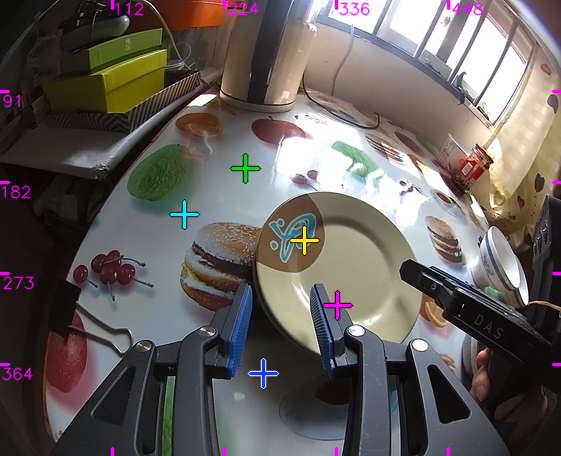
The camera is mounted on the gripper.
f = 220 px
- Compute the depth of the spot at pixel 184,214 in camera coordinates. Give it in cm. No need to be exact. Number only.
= 18
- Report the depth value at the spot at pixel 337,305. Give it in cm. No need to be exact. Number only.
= 15
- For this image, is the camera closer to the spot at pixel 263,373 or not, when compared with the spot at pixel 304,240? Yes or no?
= Yes.
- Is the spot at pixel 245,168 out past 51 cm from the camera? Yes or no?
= No.
